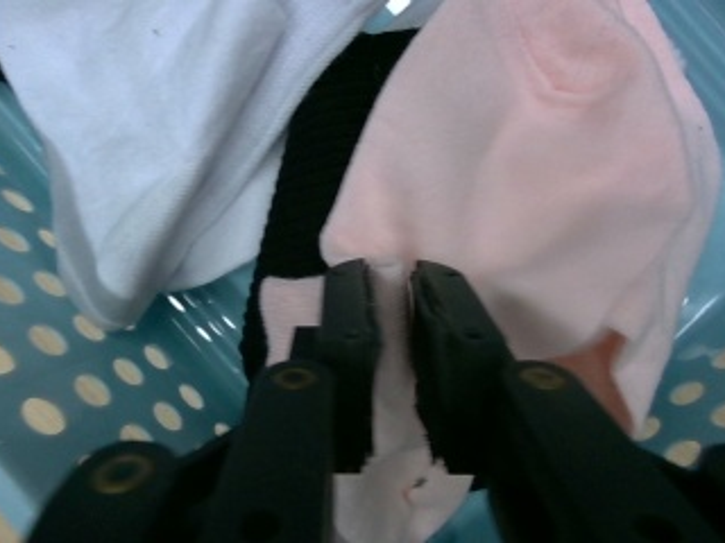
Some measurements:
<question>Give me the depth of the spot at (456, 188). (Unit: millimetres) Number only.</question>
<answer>110</answer>
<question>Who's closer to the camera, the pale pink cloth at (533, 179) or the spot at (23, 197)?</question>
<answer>pale pink cloth at (533, 179)</answer>
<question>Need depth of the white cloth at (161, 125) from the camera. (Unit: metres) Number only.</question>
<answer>0.121</answer>
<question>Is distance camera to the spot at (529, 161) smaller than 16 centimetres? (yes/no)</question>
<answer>Yes.</answer>
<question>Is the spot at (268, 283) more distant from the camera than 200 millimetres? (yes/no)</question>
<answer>No.</answer>
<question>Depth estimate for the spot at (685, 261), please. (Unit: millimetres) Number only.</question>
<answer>115</answer>
